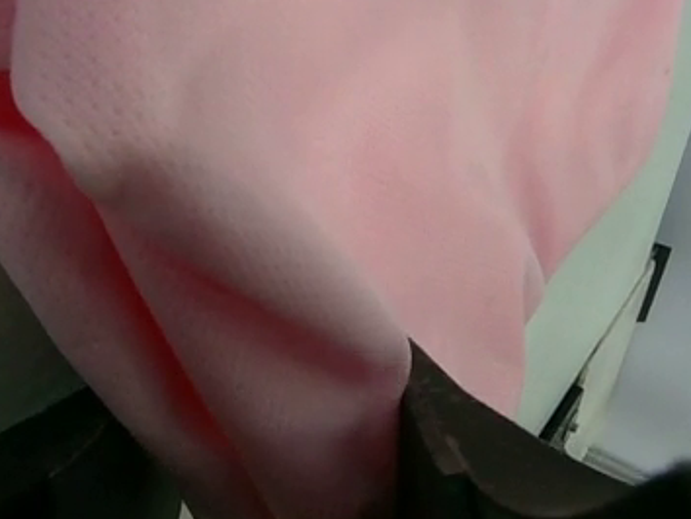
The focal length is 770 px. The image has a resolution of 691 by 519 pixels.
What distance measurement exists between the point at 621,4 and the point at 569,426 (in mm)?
457

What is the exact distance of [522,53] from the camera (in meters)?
0.20

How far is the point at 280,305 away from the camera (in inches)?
3.54

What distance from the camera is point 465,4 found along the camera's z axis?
0.546 ft

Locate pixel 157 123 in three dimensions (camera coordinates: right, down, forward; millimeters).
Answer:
(-19, -14, 78)

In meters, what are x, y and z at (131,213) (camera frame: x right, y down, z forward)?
(-0.023, -0.005, 0.081)

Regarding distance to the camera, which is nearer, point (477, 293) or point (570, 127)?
point (477, 293)

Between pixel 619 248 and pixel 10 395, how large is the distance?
0.52 m

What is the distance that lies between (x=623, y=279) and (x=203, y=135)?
0.61 m

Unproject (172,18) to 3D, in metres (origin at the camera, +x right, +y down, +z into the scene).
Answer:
(-0.019, -0.026, 0.082)

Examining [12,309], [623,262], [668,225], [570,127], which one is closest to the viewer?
[12,309]

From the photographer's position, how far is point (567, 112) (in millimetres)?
242

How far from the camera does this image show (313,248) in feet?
0.30

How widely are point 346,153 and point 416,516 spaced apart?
2.68 inches

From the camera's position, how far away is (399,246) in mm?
163

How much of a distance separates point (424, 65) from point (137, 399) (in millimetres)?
93

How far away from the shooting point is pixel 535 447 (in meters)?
0.09

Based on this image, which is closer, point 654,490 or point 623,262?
point 654,490

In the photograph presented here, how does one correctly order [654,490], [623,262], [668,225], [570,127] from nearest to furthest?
[654,490]
[570,127]
[623,262]
[668,225]

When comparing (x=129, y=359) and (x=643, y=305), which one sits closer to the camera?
(x=129, y=359)

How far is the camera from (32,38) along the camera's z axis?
0.238ft

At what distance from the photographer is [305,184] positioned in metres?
0.13

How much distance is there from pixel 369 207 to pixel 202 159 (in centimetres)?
7.1
